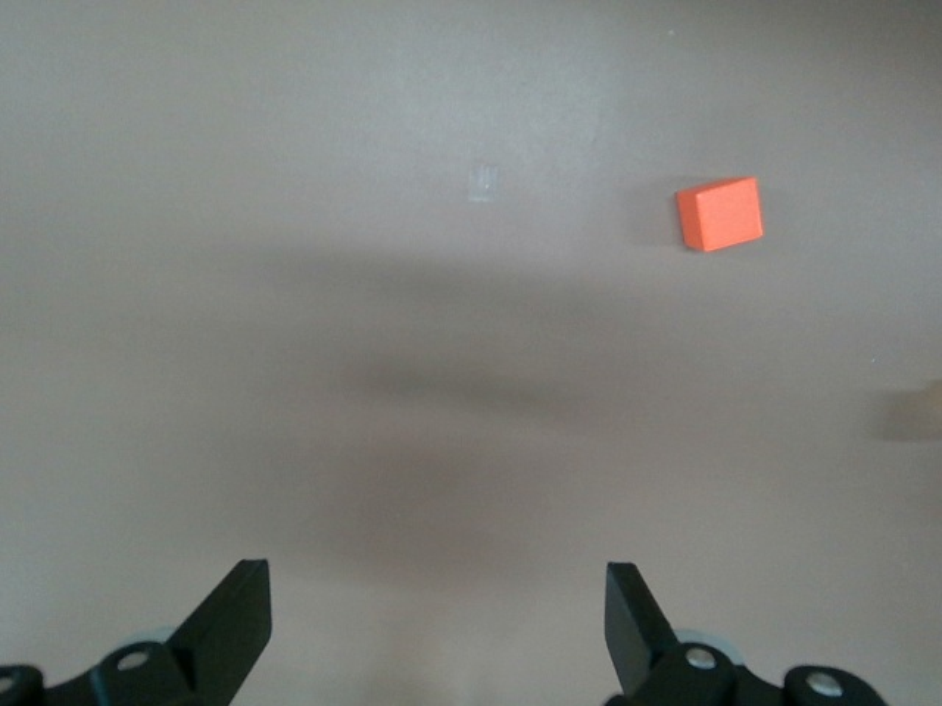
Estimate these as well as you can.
Under 7.6 inches from my fingertips to the orange block? Answer yes or no.

No.

